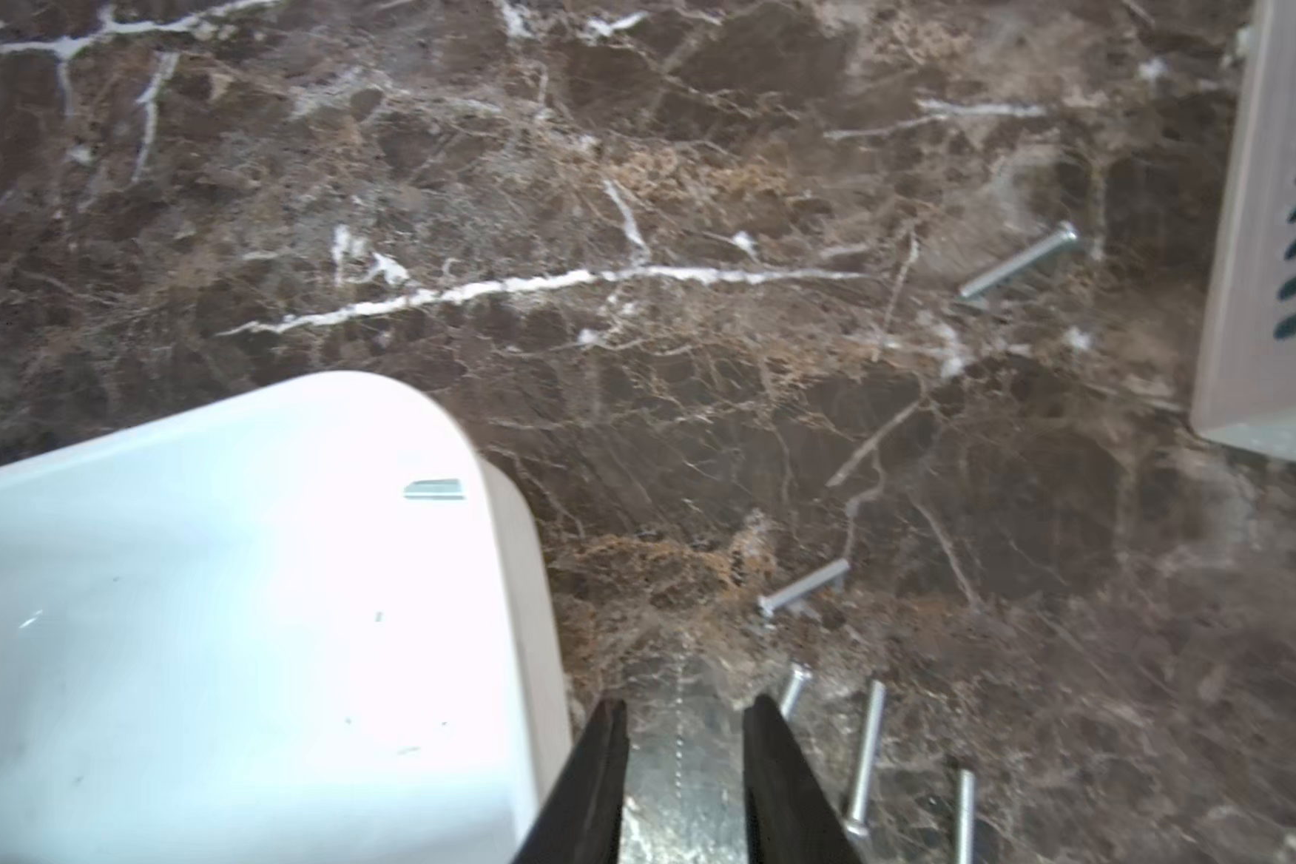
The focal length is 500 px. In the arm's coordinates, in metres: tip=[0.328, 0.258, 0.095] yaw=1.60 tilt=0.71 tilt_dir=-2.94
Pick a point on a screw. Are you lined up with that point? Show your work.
Screw: pixel (1063, 235)
Where the gripper would land if lowered straight down: (711, 660)
Error right in the image ≈ 0.126 m
Error up in the image ≈ 0.137 m
Image right, in the arm's axes = (cos(yaw), sin(yaw)) = (cos(1.60), sin(1.60)) = (-0.029, 1.000)
Image up, in the arm's axes = (-sin(yaw), cos(yaw)) = (-1.000, -0.029)
Move = error right · image right + error up · image up = 0.126 · (-0.029, 1.000) + 0.137 · (-1.000, -0.029) = (-0.141, 0.122) m
New position = tip + move = (0.328, 0.258) + (-0.141, 0.122) = (0.187, 0.380) m
Length of the move = √((-0.141)² + 0.122²) = 0.186 m
Lined up (within 0.02 m)? 0.186 ≥ 0.02, so no
